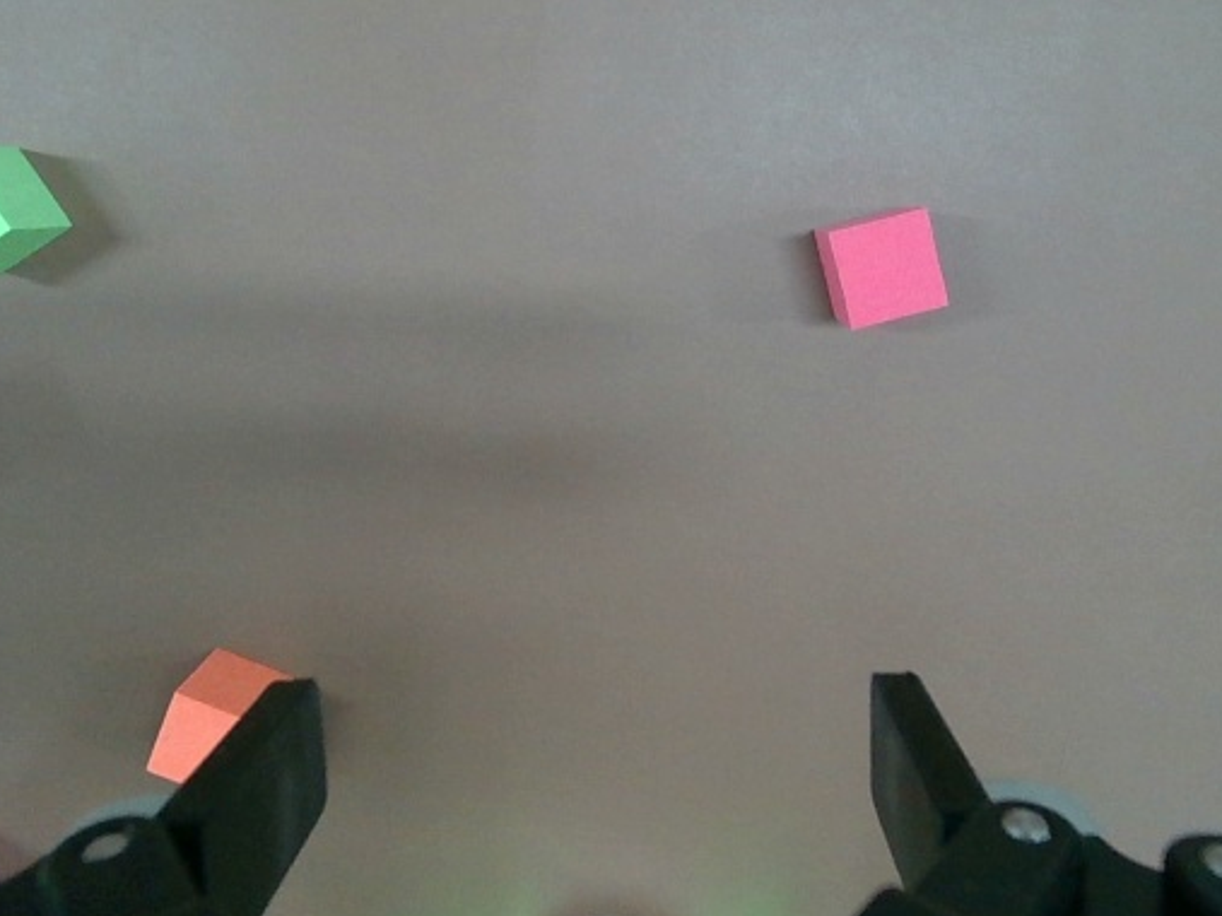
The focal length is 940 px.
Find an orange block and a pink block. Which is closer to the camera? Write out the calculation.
Orange block: pixel (230, 680), depth ~ 63.6 cm
Pink block: pixel (878, 259), depth ~ 55.2 cm
Depths: 55.2 < 63.6
Closer to the camera: pink block
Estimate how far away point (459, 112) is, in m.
0.591
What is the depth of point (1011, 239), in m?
0.597
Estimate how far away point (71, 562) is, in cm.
65.4
